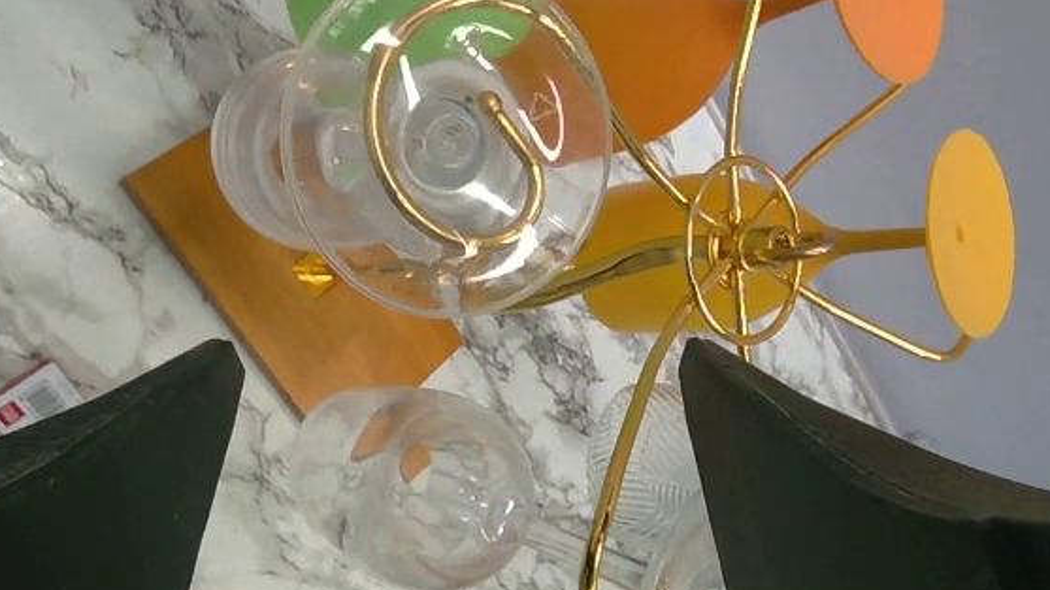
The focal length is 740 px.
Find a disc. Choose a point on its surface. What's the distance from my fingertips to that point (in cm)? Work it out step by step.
Where the fingertips would meet: pixel (461, 357), depth ≈ 14.9 cm
Disc: pixel (971, 230), depth ≈ 26.7 cm
Ahead = object depth - fingertip depth = 26.7 - 14.9 = 11.8 cm
Right of the fingertips ≈ 18.1 cm
Down from the fingertips ≈ -3.1 cm
Distance = sqrt(ahead^2 + right^2 + down^2) = sqrt(11.8^2 + 18.1^2 + (-3.1)^2) = 21.8 cm
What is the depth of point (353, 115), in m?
0.151
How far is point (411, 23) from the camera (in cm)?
14.6
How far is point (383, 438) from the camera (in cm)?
23.8
